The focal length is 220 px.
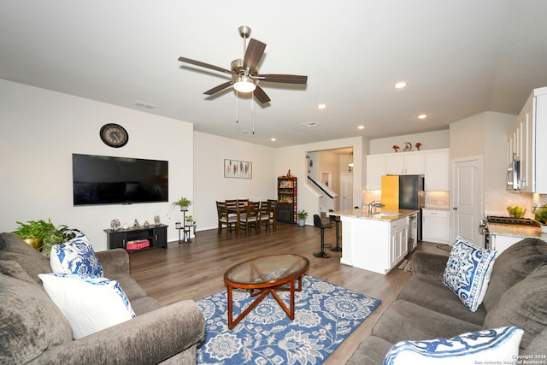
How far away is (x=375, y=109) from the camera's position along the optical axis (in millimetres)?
4465

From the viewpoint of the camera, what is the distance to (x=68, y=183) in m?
4.01

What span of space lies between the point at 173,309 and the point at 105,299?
0.34 m

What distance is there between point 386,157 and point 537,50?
13.8 feet

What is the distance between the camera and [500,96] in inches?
144

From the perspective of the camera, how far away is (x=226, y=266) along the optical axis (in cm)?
379

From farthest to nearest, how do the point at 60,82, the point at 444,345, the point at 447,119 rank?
the point at 447,119, the point at 60,82, the point at 444,345

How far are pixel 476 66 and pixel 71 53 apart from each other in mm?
4937

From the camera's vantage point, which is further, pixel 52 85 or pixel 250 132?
pixel 250 132

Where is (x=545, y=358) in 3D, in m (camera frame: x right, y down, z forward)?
(0.84, 0.54, 0.69)

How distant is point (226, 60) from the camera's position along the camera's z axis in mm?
2760

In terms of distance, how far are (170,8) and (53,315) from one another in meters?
2.31

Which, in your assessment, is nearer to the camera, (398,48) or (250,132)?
(398,48)

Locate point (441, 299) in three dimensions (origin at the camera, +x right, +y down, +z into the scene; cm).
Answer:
(133, 93, 177)

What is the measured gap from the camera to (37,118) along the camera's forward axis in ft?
12.1

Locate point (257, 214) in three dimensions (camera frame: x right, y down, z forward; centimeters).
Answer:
(-46, 93, 654)

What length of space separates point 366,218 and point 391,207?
1.19 metres

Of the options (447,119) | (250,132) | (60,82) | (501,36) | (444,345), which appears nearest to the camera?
(444,345)

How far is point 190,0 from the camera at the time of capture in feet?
6.07

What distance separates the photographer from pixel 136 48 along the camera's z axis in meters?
2.54

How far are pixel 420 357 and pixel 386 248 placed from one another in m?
3.09

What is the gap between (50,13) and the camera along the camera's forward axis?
6.63 ft

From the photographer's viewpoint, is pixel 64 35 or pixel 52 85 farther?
pixel 52 85
